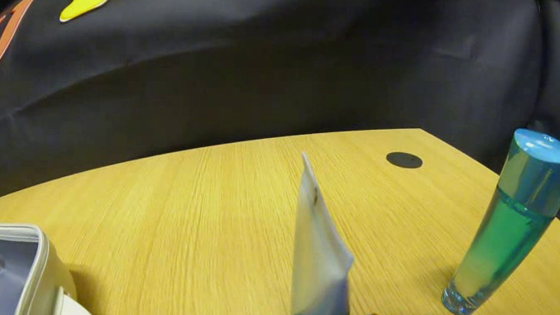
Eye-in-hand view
Q: Quick one: depth of the bench seen at column 193, row 215?
[A] 44.9cm [B] 25.9cm
A: B
Q: What's the range from the camera to point column 105, row 174?
[A] 12.4cm [B] 38.2cm [C] 67.2cm [D] 21.8cm
A: B
Q: Figure out the depth difference between point column 361, row 15 and the closer point column 383, row 198
[A] 10.5cm [B] 5.8cm [C] 3.2cm
A: A
Q: Depth comparison between point column 507, row 117 and point column 473, row 167: which is farther?
[A] point column 507, row 117 [B] point column 473, row 167
A: A
Q: At what distance from the camera does point column 241, row 299 appear?
[A] 23.5cm [B] 15.7cm
A: B
Q: Quick one: depth of point column 251, row 314?
[A] 14.4cm [B] 150.4cm [C] 31.5cm [D] 68.8cm
A: A
Q: Distance between the bench seen at column 193, row 215 and point column 241, row 299 please
[A] 12.8cm [B] 24.5cm [C] 3.5cm [D] 6.6cm
A: A
